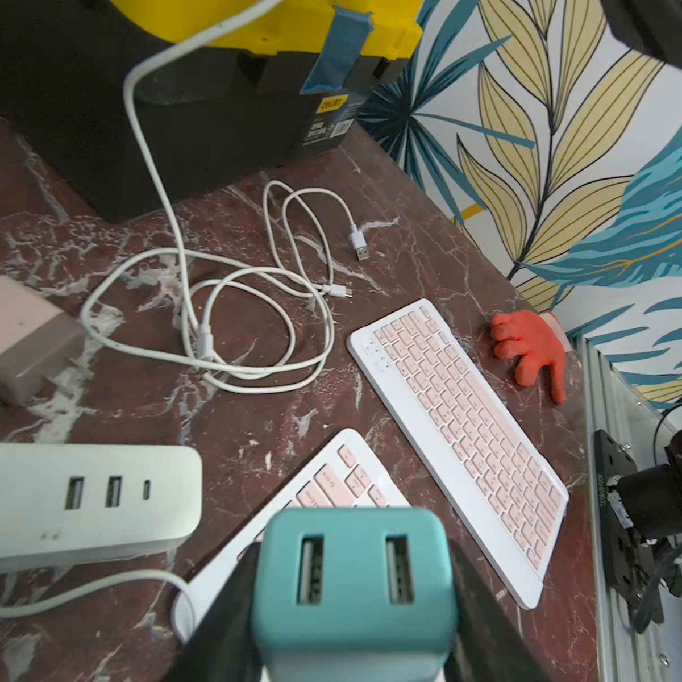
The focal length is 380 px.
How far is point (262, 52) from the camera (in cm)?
21.6
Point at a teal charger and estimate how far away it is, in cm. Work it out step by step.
Location: (355, 614)
Edge pixels: (254, 594), (455, 594)
Size in the image = 455 − 254 = 201 px
Real size ≈ 3.9 cm
Depth = focal length × real size / size in the image = 380 × 3.9 / 201 = 7.4 cm
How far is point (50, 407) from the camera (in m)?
0.191
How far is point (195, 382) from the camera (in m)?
0.239
